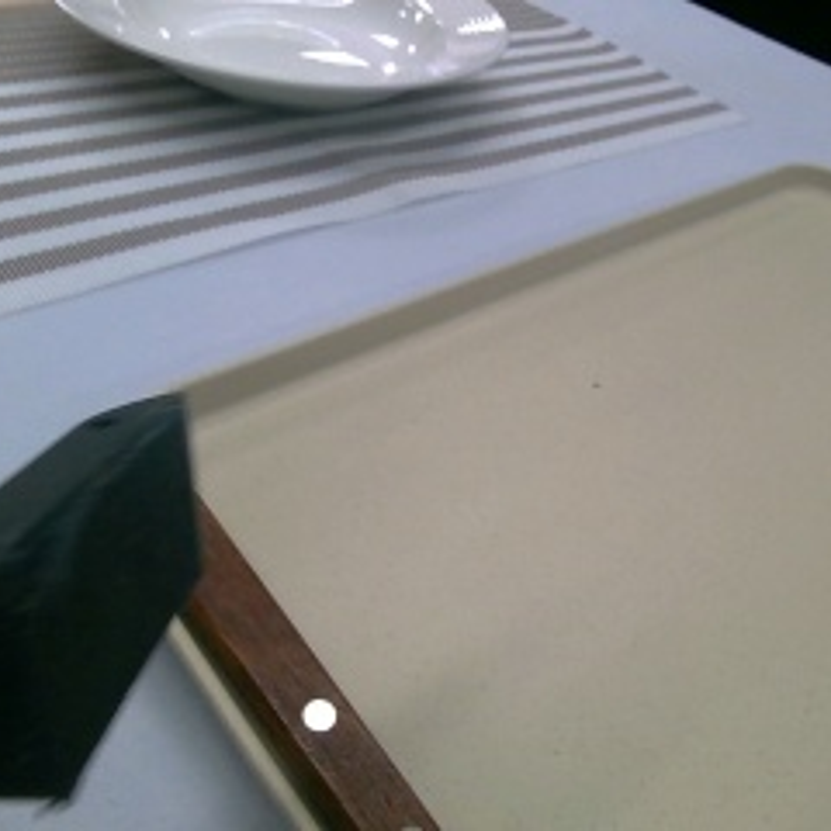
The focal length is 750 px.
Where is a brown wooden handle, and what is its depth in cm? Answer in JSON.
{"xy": [337, 763], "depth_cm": 13.1}
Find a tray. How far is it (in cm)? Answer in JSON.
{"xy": [541, 479], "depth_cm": 20.5}
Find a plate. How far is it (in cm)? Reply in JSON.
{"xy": [292, 53], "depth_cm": 37.6}
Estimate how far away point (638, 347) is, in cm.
25.6
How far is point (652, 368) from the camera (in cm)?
25.0
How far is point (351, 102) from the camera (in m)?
0.335
